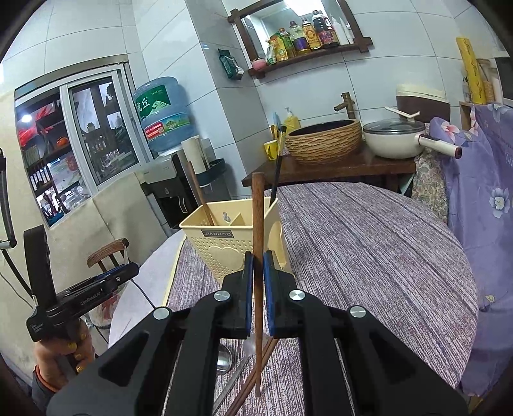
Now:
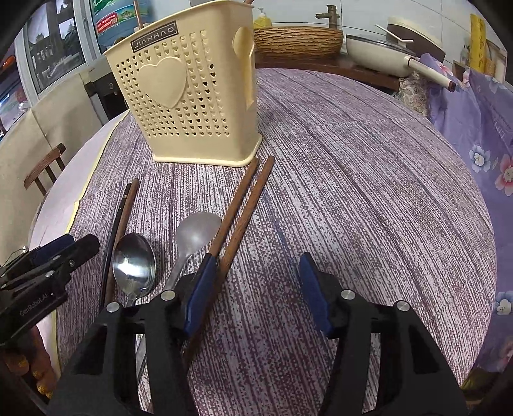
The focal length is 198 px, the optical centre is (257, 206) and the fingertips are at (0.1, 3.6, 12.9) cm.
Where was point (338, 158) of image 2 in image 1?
[344, 291]
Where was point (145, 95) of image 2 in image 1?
[215, 259]
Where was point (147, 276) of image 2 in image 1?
[226, 365]
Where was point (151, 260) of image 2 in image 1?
[229, 356]
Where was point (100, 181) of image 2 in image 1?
[180, 298]
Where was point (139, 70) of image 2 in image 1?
[210, 247]
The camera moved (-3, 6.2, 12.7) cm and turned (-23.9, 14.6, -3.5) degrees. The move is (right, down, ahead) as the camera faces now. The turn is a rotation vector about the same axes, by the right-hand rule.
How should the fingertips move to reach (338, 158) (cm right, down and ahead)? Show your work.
Same point in image 1: (344, 291)
Lens distortion: too large to triangulate
Estimated depth ≈ 18.6 cm
Right of the camera ≈ 8.4 cm
Down from the camera ≈ -4.9 cm
Offset = (right, down, depth) - fingertips = (8.4, -4.9, 18.6) - (0.1, 3.6, 12.9) = (8.3, -8.5, 5.7) cm
Is that point where the fingertips would close? no
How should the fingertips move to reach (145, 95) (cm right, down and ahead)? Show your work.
Same point in image 1: (215, 259)
Lens distortion: too large to triangulate
Estimated depth ≈ 14.3 cm
Right of the camera ≈ -10.5 cm
Down from the camera ≈ -10.5 cm
Offset = (right, down, depth) - fingertips = (-10.5, -10.5, 14.3) - (0.1, 3.6, 12.9) = (-10.6, -14.1, 1.4) cm
Is that point where the fingertips would close? no
